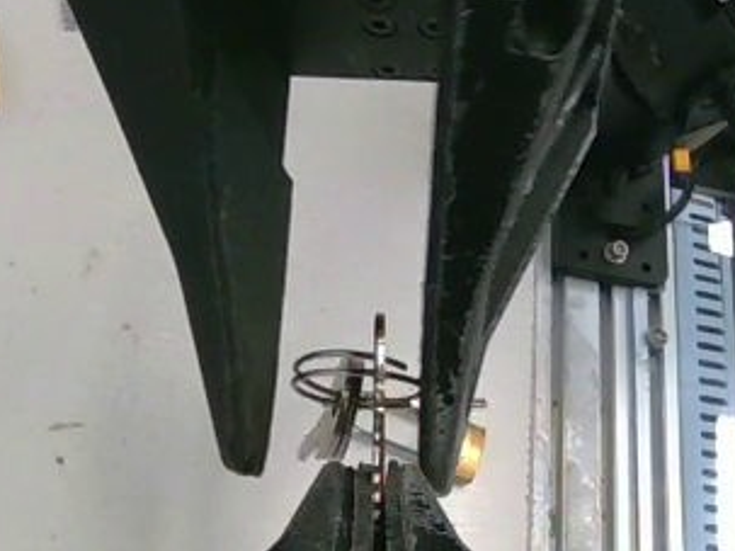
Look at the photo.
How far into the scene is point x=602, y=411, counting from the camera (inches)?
20.4 in.

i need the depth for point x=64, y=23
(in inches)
20.9 in.

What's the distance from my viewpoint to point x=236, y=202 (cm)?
14.9 cm.

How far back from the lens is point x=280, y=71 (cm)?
17.5 cm.

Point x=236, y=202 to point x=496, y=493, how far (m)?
0.365 m.

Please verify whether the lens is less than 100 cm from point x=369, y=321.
Yes.

